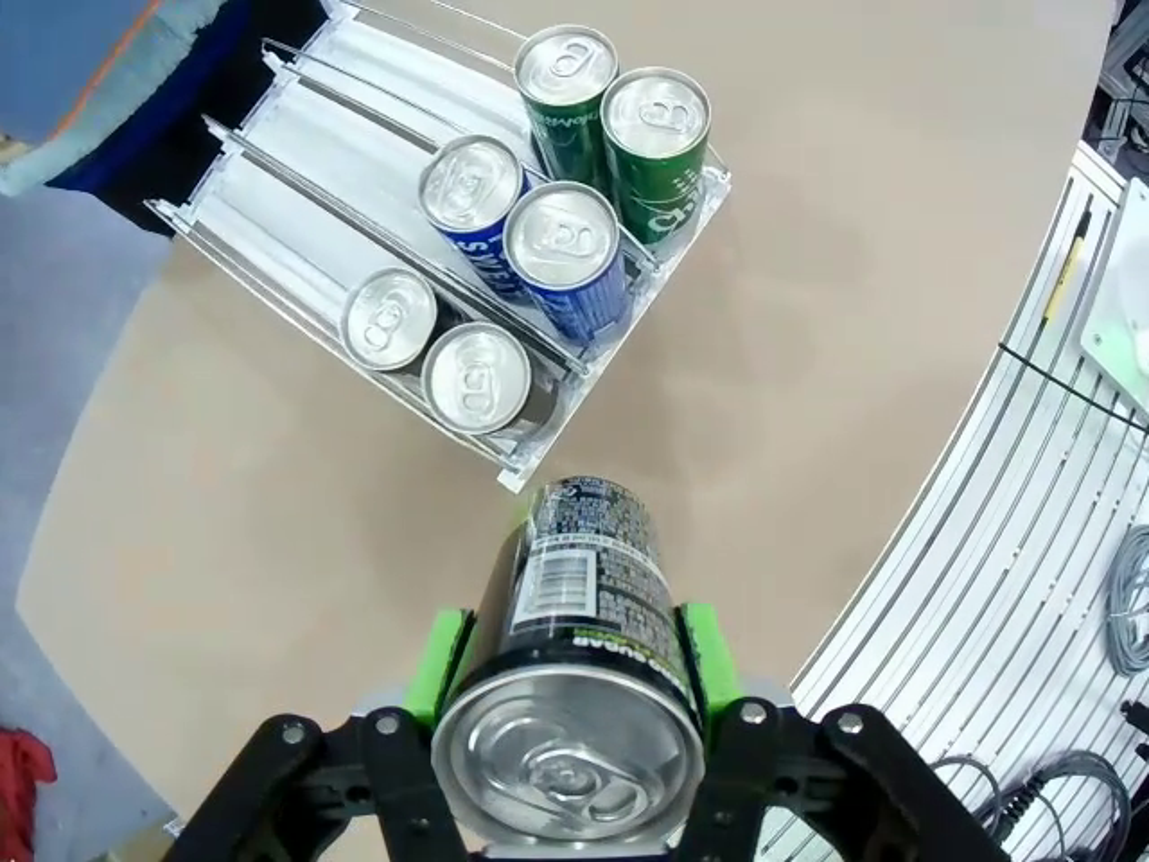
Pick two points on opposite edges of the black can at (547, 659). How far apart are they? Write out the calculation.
Actual size ≈ 4.1 cm
Endpoints: (464, 659), (684, 659)
Size in pixels = 684 - 464 = 220 px
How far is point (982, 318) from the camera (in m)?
0.389
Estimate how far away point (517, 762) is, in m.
0.104
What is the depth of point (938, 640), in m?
0.503
